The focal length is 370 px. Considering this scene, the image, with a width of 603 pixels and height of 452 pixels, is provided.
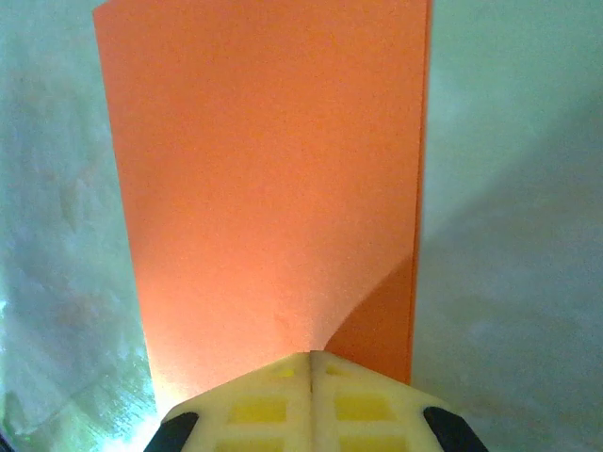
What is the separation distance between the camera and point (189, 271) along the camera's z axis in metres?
0.118

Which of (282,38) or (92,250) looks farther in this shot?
(92,250)

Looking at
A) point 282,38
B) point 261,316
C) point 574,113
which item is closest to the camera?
point 574,113

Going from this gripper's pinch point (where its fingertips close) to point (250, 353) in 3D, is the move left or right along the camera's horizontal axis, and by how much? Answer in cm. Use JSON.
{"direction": "left", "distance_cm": 1.8}

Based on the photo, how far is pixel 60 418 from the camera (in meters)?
0.234

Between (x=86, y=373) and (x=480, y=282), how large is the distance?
0.202m

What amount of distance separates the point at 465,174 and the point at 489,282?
2.0 cm

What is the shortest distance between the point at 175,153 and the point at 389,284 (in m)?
0.072

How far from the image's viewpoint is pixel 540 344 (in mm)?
64

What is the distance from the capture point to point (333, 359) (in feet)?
0.277

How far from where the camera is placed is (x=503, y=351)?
0.222 feet

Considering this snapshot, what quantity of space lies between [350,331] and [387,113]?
49 millimetres

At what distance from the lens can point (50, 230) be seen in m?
0.174

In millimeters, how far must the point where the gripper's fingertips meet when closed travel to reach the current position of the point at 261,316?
20

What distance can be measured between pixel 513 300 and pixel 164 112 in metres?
0.100

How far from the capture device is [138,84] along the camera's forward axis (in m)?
0.110

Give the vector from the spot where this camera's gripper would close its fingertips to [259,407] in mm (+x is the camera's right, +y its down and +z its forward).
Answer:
(-11, -1, -20)

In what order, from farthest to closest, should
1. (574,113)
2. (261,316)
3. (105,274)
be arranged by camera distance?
(105,274) > (261,316) > (574,113)

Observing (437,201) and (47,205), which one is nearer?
(437,201)

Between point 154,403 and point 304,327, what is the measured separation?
99 millimetres

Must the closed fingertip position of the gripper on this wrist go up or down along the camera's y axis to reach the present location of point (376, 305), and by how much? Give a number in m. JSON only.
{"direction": "up", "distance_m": 0.019}

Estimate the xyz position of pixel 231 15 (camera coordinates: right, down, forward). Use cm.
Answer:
(-1.7, -4.9, 8.5)

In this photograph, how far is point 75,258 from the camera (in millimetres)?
164

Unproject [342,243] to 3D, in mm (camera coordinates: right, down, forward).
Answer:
(8, 4, 81)

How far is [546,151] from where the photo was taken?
0.057 m

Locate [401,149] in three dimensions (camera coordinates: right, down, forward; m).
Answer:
(0.018, -0.015, 0.069)

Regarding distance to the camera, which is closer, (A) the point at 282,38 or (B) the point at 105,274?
(A) the point at 282,38
